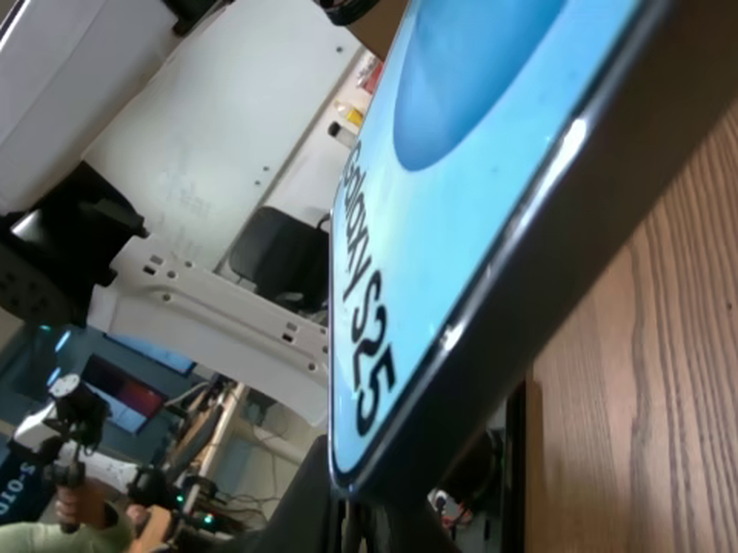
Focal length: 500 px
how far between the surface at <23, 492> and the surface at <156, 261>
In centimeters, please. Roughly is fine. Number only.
403
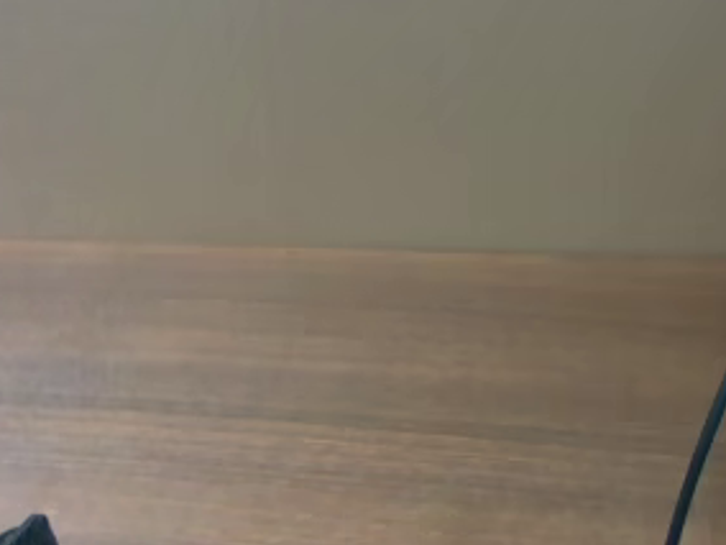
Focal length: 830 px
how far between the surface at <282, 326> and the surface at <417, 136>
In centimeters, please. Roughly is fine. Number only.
17
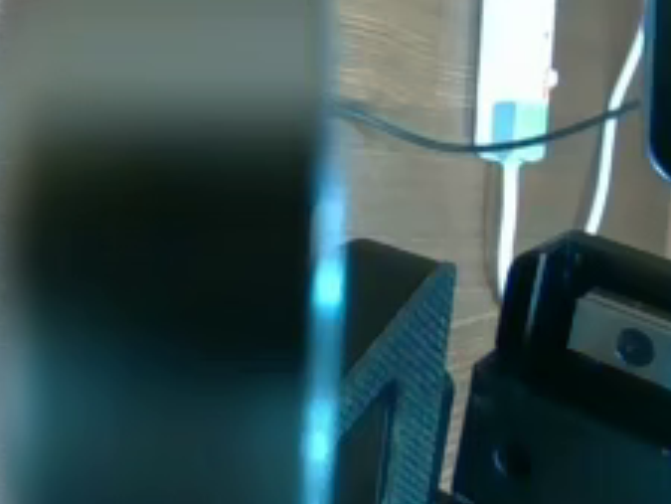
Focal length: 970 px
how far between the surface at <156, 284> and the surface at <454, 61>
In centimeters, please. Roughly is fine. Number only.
50
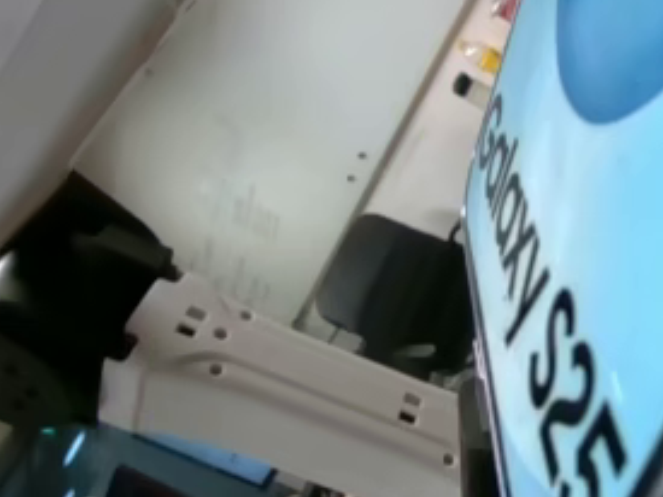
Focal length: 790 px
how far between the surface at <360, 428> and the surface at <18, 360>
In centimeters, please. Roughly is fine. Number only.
14
